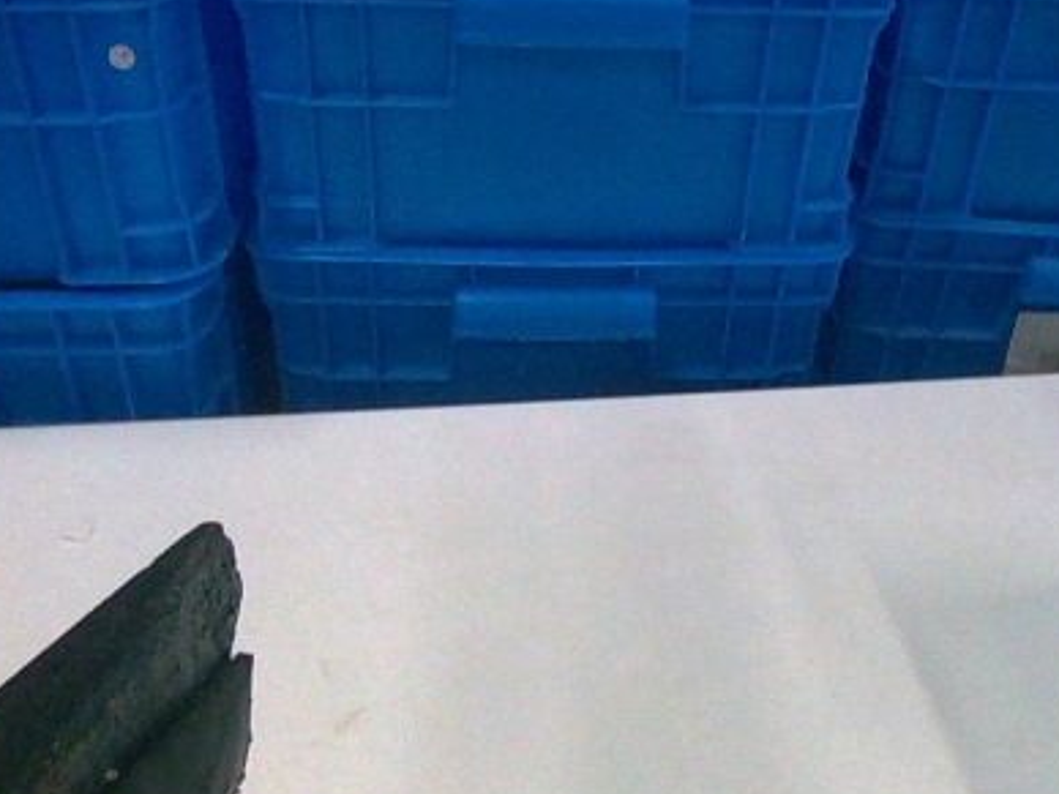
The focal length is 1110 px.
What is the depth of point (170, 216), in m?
0.495
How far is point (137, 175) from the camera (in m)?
0.481
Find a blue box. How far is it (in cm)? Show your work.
Location: (582, 85)
Opposite edges: (244, 24), (882, 24)
Span in the image = 882 − 244 = 638 px
Physical span ≈ 29.3 cm
Distance = focal length × physical span ÷ span in the image = 1110 × 29.3 ÷ 638 = 51.0 cm
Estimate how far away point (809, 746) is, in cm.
37.9
